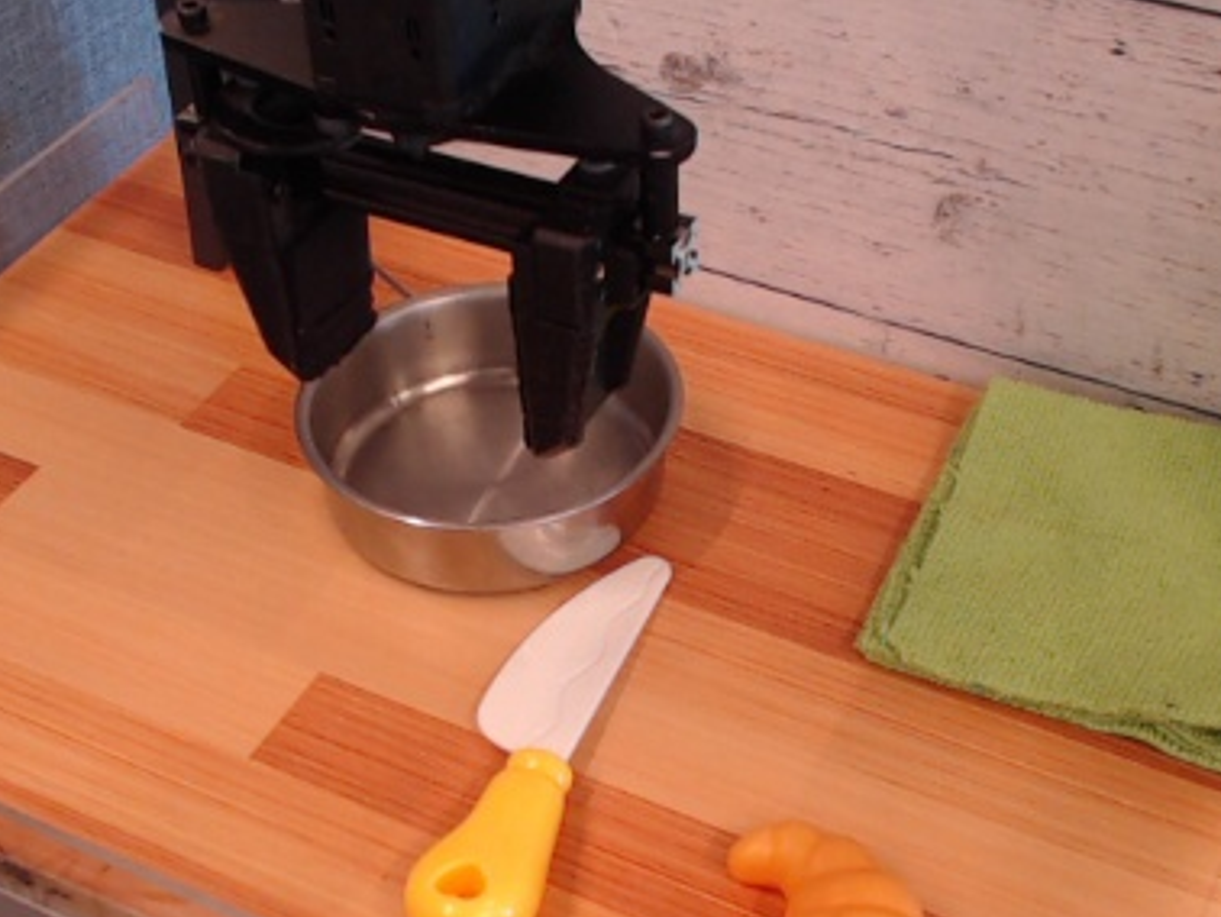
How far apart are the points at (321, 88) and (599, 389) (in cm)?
7.5
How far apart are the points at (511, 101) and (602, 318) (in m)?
0.039
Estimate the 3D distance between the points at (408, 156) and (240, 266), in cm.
4.0
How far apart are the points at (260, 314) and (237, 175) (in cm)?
3.1
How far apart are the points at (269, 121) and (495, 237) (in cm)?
4.7
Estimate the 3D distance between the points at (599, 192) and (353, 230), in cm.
7.2
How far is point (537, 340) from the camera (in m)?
0.337
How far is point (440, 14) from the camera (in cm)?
30.6
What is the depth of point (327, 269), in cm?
37.2
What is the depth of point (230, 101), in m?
0.347
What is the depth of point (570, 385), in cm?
34.1
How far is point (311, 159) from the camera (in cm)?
34.8
